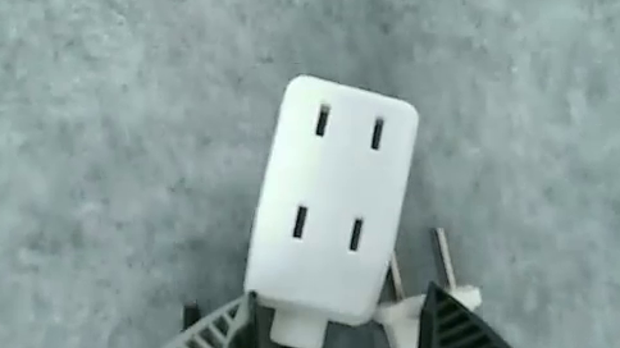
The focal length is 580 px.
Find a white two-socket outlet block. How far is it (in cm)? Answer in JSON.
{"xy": [332, 201], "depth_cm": 12.3}
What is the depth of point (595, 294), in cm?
15.0
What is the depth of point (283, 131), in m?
0.124
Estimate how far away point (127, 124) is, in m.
0.137
